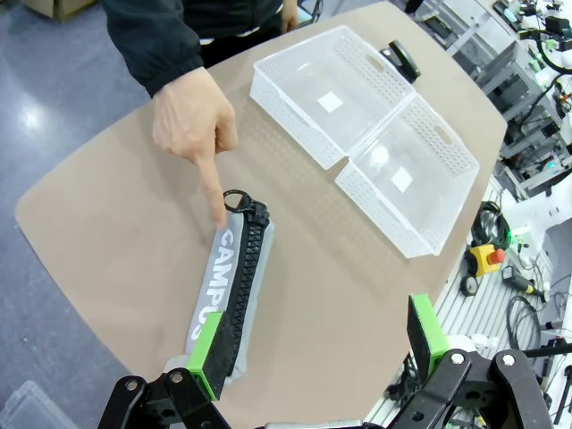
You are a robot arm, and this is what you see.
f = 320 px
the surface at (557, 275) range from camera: 219.8 cm
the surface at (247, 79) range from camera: 55.8 cm
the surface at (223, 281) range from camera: 39.4 cm
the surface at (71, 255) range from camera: 36.4 cm
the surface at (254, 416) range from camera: 38.0 cm
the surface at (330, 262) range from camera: 49.5 cm
